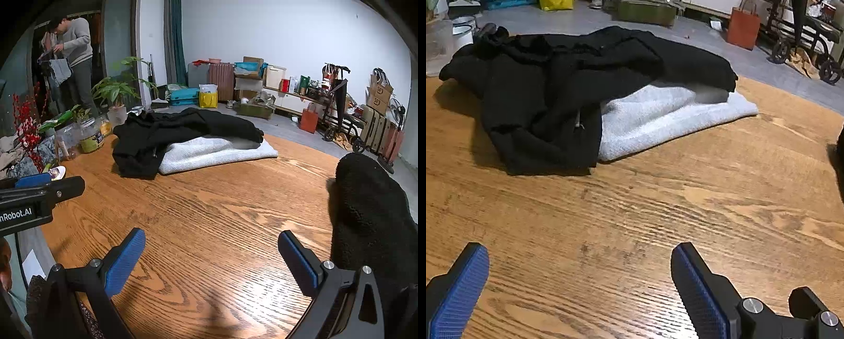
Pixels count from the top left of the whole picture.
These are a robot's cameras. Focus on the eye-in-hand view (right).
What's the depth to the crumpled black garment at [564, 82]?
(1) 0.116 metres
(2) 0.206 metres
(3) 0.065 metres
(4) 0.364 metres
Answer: 4
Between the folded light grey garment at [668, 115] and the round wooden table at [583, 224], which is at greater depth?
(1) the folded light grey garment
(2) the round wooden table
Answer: 1
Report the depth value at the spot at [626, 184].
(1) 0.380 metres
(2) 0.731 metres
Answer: 1
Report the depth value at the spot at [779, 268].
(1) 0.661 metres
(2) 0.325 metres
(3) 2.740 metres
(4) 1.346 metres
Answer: 2
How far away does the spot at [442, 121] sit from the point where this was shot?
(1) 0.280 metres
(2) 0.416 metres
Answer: 2
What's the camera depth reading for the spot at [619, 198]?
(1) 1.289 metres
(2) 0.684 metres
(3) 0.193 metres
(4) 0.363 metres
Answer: 4
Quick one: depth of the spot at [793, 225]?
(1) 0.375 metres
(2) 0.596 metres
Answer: 1
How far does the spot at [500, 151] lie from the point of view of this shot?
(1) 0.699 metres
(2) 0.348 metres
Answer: 2
